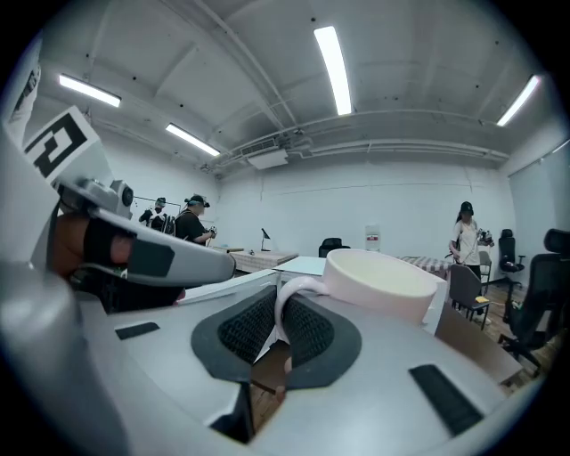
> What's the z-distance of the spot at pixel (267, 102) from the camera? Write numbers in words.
one hundred eighty-six centimetres
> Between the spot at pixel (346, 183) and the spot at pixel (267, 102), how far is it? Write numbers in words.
two hundred twelve centimetres
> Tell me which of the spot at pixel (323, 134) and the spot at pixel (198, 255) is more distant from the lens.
the spot at pixel (323, 134)
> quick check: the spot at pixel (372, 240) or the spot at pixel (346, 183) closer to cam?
the spot at pixel (372, 240)
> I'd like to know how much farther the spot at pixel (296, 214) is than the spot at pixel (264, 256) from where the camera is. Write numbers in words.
eighty centimetres
